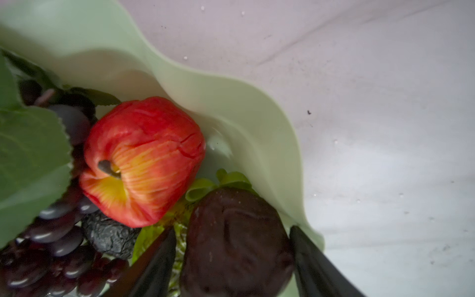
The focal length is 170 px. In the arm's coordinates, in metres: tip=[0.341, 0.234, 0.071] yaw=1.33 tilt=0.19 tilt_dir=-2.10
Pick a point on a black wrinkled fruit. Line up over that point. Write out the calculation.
Black wrinkled fruit: at (238, 261)
Going straight down, the gripper lands at: (229, 235)
Offset right in the image ~ 0.007 m
Offset up in the image ~ 0.005 m (as if seen from straight overhead; perspective puts the point's pixel below the landing spot)
Image right, in the arm's axes = (cos(yaw), sin(yaw)) = (cos(1.33), sin(1.33)) = (0.238, 0.971)
Image up, in the arm's axes = (-sin(yaw), cos(yaw)) = (-0.971, 0.238)
Move = offset right * image right + offset up * image up = 0.007 * (0.238, 0.971) + 0.005 * (-0.971, 0.238) = (-0.003, 0.008) m
Target = tip + move = (0.341, 0.234) + (-0.003, 0.008) = (0.338, 0.242) m
Length of the move = sqrt((-0.003)**2 + 0.008**2) = 0.009 m
Already lined up (within 0.02 m)? 0.009 < 0.02, so yes
